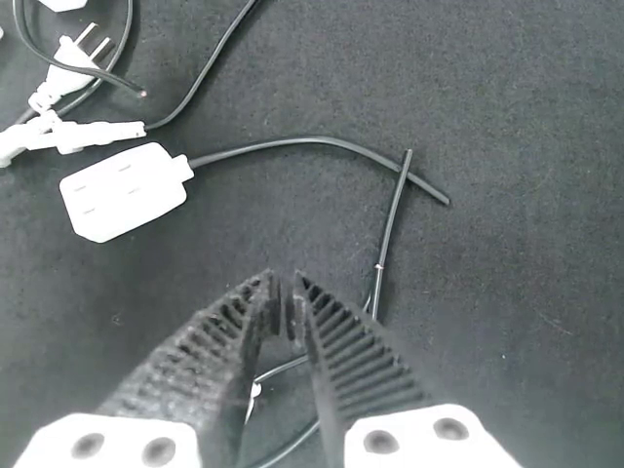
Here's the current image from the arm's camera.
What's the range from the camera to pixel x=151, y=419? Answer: Roughly 8.2 centimeters.
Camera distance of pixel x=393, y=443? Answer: Roughly 7.8 centimeters.
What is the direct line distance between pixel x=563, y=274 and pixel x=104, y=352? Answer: Roughly 20.7 centimeters.
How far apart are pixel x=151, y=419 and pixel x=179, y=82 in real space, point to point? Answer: Roughly 18.1 centimeters.
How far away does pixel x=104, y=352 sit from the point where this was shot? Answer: Roughly 20.5 centimeters.
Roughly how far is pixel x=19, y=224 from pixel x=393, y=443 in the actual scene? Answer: Roughly 21.4 centimeters.
